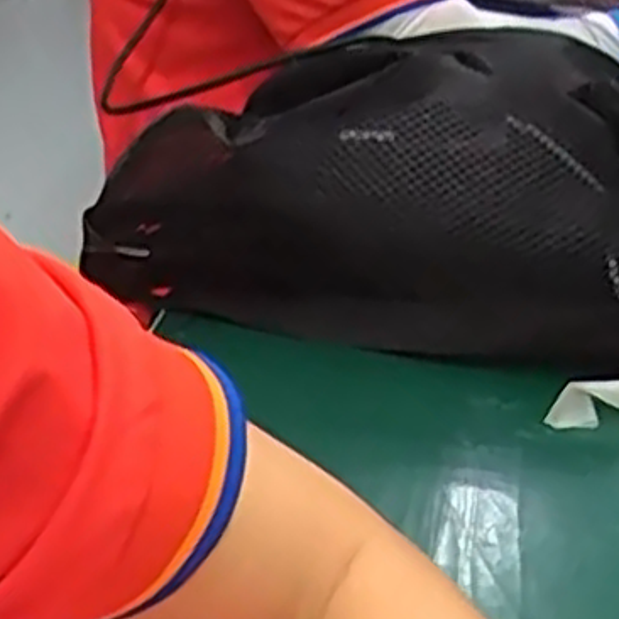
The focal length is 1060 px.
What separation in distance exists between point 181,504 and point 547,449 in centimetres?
24.5

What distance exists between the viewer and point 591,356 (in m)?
0.470

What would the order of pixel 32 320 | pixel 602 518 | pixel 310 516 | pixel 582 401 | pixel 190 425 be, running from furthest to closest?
pixel 582 401
pixel 602 518
pixel 310 516
pixel 190 425
pixel 32 320

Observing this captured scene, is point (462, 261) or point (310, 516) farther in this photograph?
point (462, 261)

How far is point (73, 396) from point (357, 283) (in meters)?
0.278

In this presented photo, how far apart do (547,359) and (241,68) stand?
49.6 cm

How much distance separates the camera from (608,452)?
453mm

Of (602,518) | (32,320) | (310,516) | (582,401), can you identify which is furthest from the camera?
(582,401)

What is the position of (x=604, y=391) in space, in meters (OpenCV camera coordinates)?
(0.132, 0.037, 0.466)

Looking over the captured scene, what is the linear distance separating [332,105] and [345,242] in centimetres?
7.4

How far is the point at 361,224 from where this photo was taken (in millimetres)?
483

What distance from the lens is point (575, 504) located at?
1.372ft

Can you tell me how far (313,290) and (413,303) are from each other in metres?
0.054

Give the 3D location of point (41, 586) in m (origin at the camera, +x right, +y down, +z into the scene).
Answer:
(-0.059, 0.061, 0.235)

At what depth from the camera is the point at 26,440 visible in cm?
22.4

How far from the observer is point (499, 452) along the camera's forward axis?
17.50 inches

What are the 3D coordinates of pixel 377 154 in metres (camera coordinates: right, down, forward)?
(0.031, -0.070, 0.485)

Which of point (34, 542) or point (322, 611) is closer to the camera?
point (34, 542)

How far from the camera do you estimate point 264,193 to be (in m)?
0.506

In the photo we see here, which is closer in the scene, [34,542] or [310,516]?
[34,542]

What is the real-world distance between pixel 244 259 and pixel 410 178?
0.096 meters

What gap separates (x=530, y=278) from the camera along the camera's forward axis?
472 mm

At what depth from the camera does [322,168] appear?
48.7 centimetres
